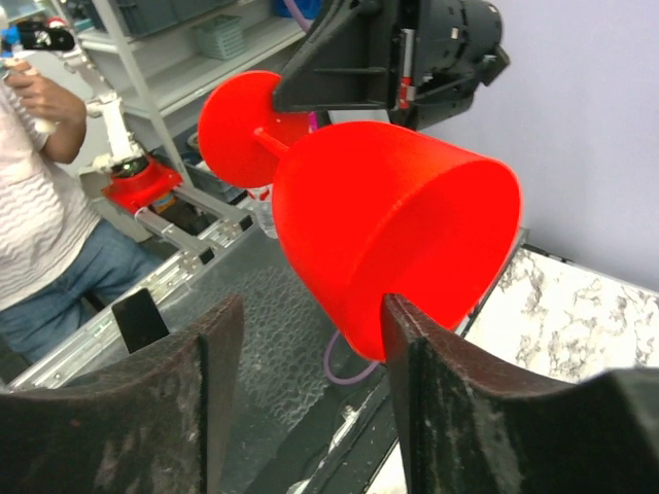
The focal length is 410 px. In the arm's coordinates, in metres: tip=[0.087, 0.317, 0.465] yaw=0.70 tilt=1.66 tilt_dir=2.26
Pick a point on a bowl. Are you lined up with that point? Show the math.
Bowl: at (396, 232)
Spot straight below the gripper: (312, 298)
Offset right in the image: about 0.036 m
Offset up in the image: about 0.039 m
Image right, in the arm's axes = (cos(yaw), sin(yaw)) = (cos(0.70), sin(0.70)) = (0.765, 0.644)
Image up, in the arm's axes = (-sin(yaw), cos(yaw)) = (-0.644, 0.765)
Move = offset right * image right + offset up * image up = 0.036 * (0.765, 0.644) + 0.039 * (-0.644, 0.765) = (0.002, 0.053) m
New position = tip + move = (0.087, 0.317) + (0.002, 0.053) = (0.089, 0.370) m
Distance to move = sqrt(0.002^2 + 0.053^2) = 0.053 m
Lined up (within 0.02 m)? 0.053 >= 0.02, so no
